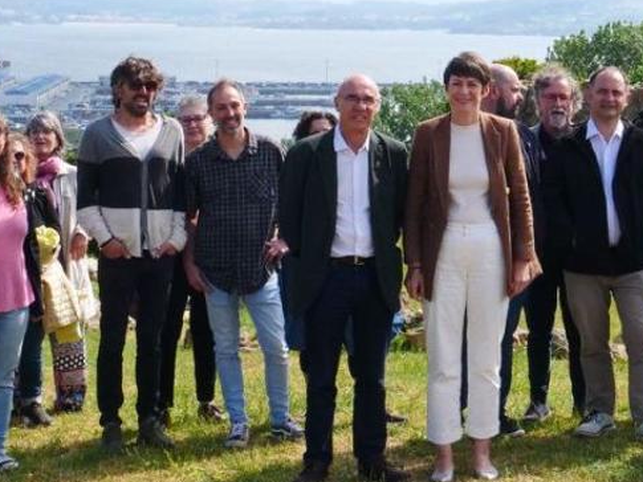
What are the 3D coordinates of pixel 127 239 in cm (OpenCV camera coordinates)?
(-101, -1, 707)

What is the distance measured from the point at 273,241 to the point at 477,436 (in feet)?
4.88

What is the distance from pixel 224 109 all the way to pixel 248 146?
0.84ft

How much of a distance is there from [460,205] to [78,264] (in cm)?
293

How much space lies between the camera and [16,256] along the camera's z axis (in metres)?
6.75

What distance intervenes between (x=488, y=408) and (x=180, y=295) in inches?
86.4

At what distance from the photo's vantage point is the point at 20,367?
8267mm

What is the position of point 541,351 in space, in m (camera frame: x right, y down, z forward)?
(1.24, 0.63, 7.63)

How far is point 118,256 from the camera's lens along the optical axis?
23.2ft

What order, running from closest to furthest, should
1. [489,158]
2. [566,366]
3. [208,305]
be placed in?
1. [489,158]
2. [208,305]
3. [566,366]

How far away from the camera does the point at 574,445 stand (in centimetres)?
701

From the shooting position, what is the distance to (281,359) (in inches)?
290

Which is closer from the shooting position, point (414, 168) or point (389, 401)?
point (414, 168)

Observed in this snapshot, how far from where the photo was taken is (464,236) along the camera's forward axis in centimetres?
620

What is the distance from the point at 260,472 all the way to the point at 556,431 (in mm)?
1716

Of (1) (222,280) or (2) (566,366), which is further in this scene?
(2) (566,366)

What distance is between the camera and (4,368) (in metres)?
6.93

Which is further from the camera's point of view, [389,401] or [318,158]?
[389,401]

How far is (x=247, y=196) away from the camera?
23.3 feet

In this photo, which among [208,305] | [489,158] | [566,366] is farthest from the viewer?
[566,366]

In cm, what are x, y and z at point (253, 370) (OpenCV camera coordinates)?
(-52, 99, 1033)

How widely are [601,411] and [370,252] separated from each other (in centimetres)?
181

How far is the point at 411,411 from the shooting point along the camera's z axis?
8.12 m
